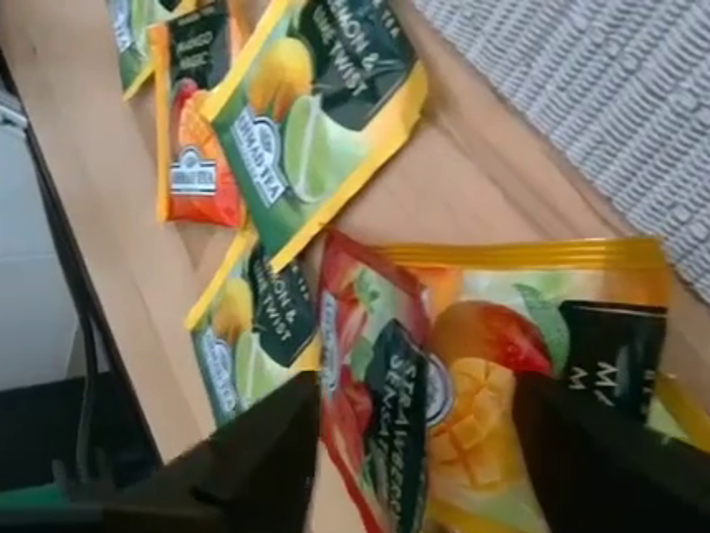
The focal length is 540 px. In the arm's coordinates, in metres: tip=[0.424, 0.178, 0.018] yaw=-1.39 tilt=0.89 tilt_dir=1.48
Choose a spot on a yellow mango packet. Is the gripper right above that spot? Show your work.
Yellow mango packet: pixel (550, 331)
Spot straight below the gripper: (429, 391)
Error right in the picture ≈ 0.015 m
Error up in the picture ≈ 0.012 m
Picture right, in the arm's axes = (cos(yaw), sin(yaw)) = (cos(-1.39), sin(-1.39)) = (0.180, -0.984)
Picture up, in the arm's axes = (-sin(yaw), cos(yaw)) = (0.984, 0.180)
Move = error right × picture right + error up × picture up = 0.015 × (0.180, -0.984) + 0.012 × (0.984, 0.180) = (0.015, -0.013) m
Goal = tip + move = (0.424, 0.178) + (0.015, -0.013) = (0.439, 0.165) m
Length of the move = √(0.015² + (-0.013)²) = 0.01985 m
Lined up (within 0.02 m)? 0.01985 < 0.02, so yes
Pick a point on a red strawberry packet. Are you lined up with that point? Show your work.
Red strawberry packet: pixel (376, 412)
Spot straight below the gripper: (429, 391)
Error right in the picture ≈ -0.014 m
Error up in the picture ≈ -0.008 m
Picture right, in the arm's axes = (cos(yaw), sin(yaw)) = (cos(-1.39), sin(-1.39)) = (0.180, -0.984)
Picture up, in the arm's axes = (-sin(yaw), cos(yaw)) = (0.984, 0.180)
Move = error right × picture right + error up × picture up = -0.014 × (0.180, -0.984) + (-0.008) × (0.984, 0.180) = (-0.010, 0.012) m
Goal = tip + move = (0.424, 0.178) + (-0.010, 0.012) = (0.414, 0.190) m
Length of the move = √((-0.010)² + 0.012²) = 0.016 m
Lined up (within 0.02 m)? 0.016 < 0.02, so yes
